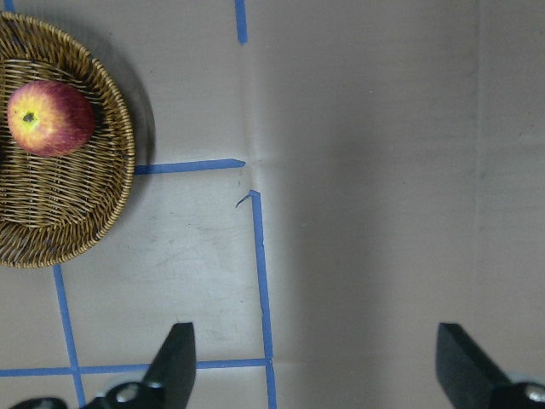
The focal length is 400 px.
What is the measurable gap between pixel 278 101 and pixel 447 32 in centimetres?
18.2

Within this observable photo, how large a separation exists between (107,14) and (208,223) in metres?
0.238

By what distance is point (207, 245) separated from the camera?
1.473 ft

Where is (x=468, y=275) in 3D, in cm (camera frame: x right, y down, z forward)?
(21.3, 8.0, 44.7)

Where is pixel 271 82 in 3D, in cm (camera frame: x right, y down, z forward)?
(-0.9, -12.6, 41.1)

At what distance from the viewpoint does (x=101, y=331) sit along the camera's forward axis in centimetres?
47.4

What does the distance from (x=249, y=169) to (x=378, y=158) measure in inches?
5.43

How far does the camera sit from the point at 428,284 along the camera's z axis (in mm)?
450

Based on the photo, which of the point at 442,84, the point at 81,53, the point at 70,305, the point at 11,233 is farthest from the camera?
the point at 70,305

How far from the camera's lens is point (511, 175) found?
1.389ft

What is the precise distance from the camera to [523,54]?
398 millimetres

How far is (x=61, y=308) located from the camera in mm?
469

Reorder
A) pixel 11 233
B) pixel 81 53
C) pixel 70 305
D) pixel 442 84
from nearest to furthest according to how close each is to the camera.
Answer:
pixel 81 53 < pixel 442 84 < pixel 11 233 < pixel 70 305

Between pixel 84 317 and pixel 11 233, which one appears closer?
pixel 11 233

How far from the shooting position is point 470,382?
0.113 metres

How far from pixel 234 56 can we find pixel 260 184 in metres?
0.135

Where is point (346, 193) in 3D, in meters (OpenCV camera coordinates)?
(0.072, -0.011, 0.432)

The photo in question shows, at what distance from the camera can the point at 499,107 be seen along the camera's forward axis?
1.342ft

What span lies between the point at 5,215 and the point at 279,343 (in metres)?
0.342

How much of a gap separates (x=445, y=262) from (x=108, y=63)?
422 mm

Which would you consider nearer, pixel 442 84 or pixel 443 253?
pixel 442 84

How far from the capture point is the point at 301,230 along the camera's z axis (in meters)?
0.442

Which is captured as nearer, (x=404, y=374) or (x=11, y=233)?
(x=11, y=233)
